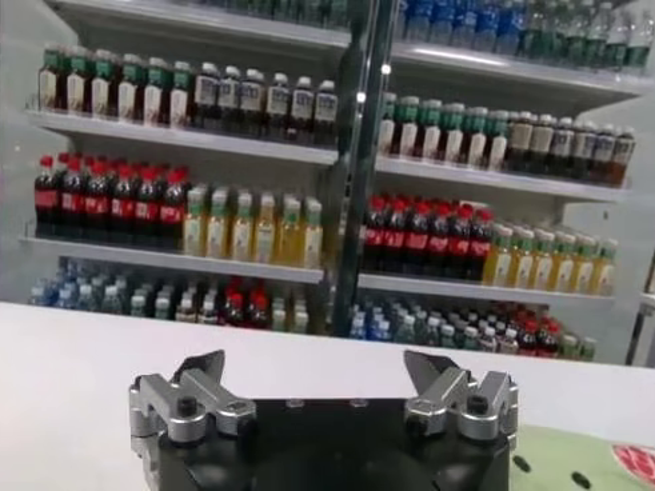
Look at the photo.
Which is at less depth: pixel (20,354) or pixel (316,347)?
Pixel (20,354)

distance pixel (170,367) and pixel (20,354)
Report lengths in inches.
6.5 inches

Depth check: which is nearer the camera, pixel (170,367) or pixel (4,259)?
Pixel (170,367)

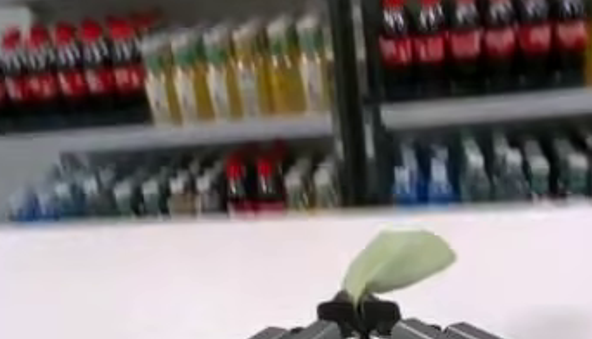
Which is at less depth: pixel (250,246) or pixel (130,82)?
Pixel (250,246)

distance pixel (130,82) and pixel (250,246)
Report lengths in inches.
37.0 inches

